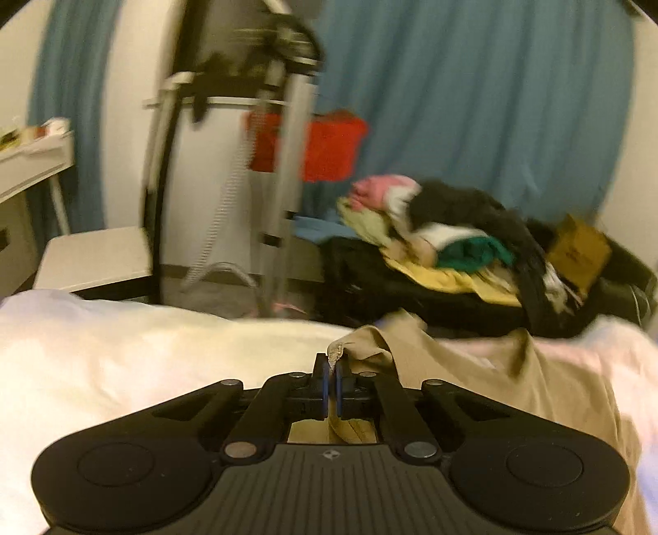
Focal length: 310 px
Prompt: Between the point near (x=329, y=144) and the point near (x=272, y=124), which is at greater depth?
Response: point near (x=329, y=144)

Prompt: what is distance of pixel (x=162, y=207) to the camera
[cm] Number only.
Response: 67

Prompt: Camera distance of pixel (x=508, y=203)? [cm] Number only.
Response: 118

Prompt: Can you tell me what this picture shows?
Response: A black gripper reaches toward a crumpled tan cloth on a bed, with a heap of colorful clothes and a tall metal-framed appliance with a hose in the background.

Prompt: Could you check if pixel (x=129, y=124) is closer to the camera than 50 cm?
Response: no

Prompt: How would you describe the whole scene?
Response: This looks like a bedroom seen from just behind a black two-fingered gripper, which is at a rumpled tan cloth on a pale, pastel-colored bed. Beyond the bed, clothes in many colors are piled on something black, near an upright frame with a ribbed hose and something red behind it. Blue curtains hang at the back, and a white seat and a small white table stand on the left.

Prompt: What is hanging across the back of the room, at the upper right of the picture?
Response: It's a long blue curtain.

